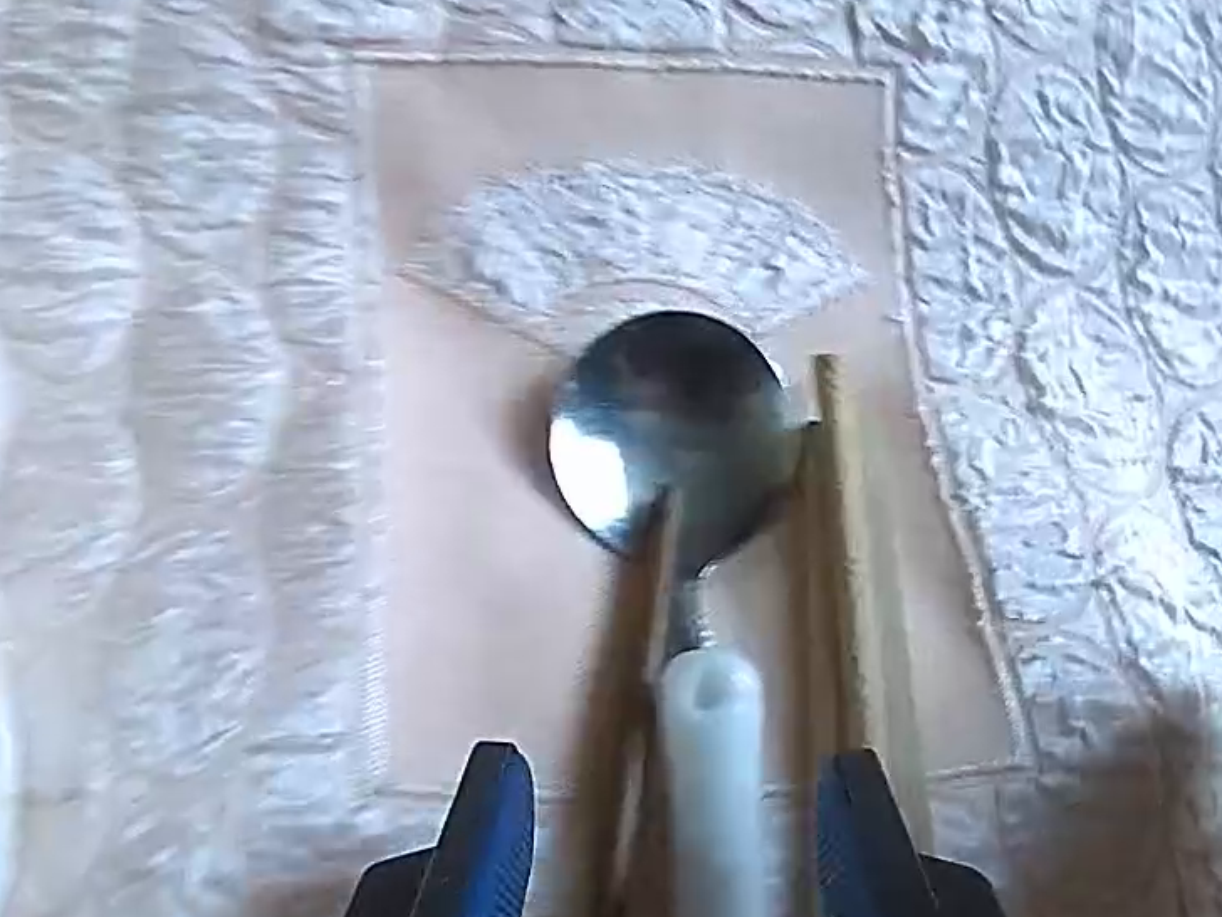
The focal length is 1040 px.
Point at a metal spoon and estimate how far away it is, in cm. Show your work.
Location: (678, 403)
Edge pixels: (598, 338), (746, 540)
Apparent span = sqrt((746 - 598)^2 + (540 - 338)^2) = 250 px
Physical span ≈ 4.2 cm
Distance from the camera = focal length * physical span / apparent span = 1040 * 4.2 / 250 = 17.5 cm
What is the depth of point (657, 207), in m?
0.18
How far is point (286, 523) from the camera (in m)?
0.16
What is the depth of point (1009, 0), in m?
0.18
